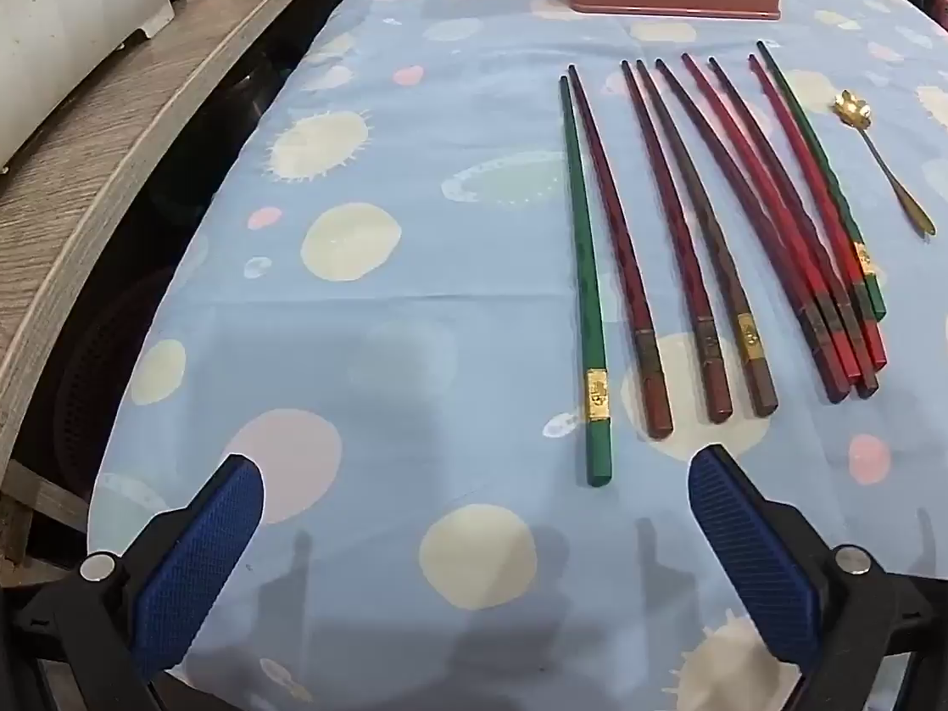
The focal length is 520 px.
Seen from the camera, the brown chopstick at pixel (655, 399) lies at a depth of 168 mm.
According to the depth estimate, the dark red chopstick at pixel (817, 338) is 167 mm from the camera.
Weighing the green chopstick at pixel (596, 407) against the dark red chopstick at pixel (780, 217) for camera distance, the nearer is the green chopstick.
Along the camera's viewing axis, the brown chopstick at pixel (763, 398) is 159 mm out.
